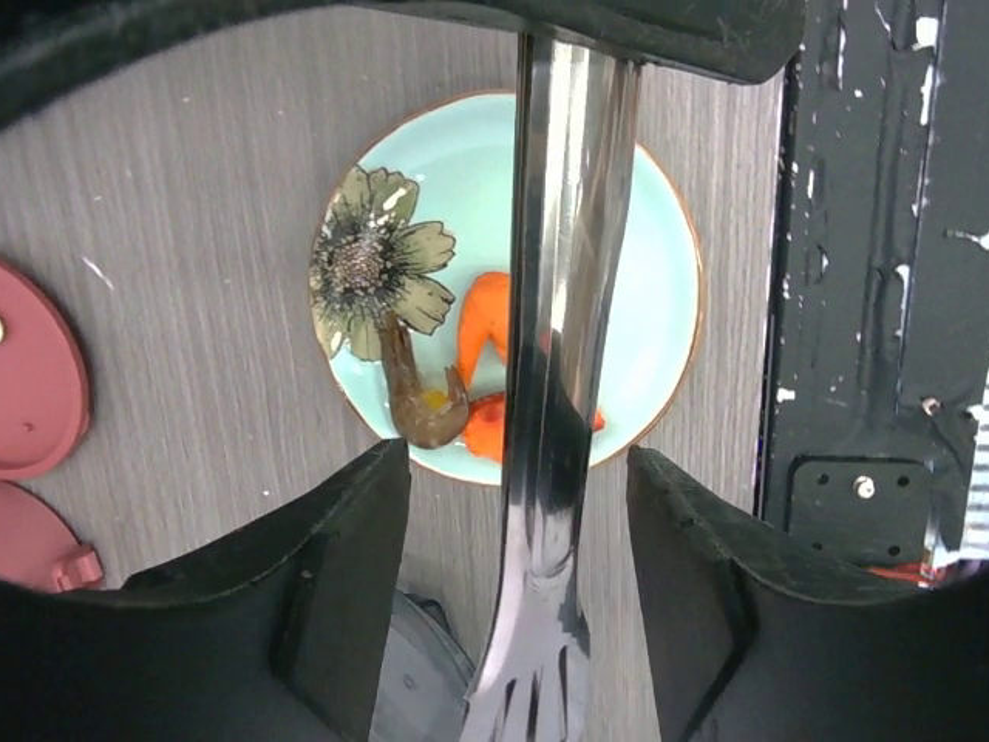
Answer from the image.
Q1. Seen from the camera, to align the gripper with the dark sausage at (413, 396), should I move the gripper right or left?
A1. Left.

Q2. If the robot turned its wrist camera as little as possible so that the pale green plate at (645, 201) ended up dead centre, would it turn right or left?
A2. Right.

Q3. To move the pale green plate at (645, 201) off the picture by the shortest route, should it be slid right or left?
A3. Right.

